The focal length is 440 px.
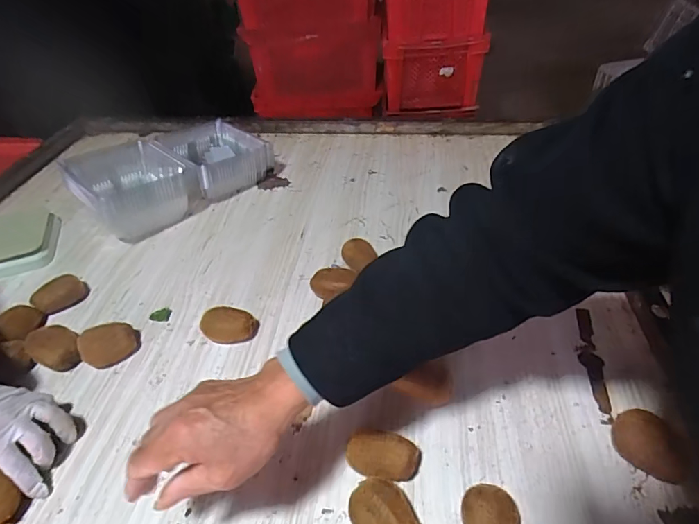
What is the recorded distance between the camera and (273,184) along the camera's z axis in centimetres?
87.0

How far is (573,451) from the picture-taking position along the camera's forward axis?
47.4cm

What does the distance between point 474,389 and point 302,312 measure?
254 mm

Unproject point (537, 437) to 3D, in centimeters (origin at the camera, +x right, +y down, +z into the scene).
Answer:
(20.8, 19.4, 48.6)

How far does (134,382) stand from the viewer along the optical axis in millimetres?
560

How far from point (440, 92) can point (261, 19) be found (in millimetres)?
692

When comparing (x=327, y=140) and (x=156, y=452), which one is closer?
(x=156, y=452)

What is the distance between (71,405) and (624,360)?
72.7cm

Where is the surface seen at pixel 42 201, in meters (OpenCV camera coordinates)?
(-0.598, -0.118, 0.859)

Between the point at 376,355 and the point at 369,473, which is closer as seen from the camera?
the point at 376,355

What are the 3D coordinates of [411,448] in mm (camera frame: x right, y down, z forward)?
(63, 190, 447)

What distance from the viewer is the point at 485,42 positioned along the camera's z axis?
1.49 m

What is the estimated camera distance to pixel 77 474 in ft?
1.57

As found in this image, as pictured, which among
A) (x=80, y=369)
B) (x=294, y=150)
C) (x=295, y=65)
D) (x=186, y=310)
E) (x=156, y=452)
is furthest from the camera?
(x=295, y=65)

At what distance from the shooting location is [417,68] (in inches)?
61.58

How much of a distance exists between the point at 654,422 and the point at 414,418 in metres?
0.24

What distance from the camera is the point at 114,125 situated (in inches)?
42.40

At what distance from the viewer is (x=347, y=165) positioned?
0.90m

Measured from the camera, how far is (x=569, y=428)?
493 millimetres

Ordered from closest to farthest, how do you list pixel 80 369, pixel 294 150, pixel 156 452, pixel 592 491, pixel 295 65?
1. pixel 156 452
2. pixel 592 491
3. pixel 80 369
4. pixel 294 150
5. pixel 295 65

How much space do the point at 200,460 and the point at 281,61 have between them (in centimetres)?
161.7

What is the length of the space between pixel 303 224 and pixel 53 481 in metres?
0.49
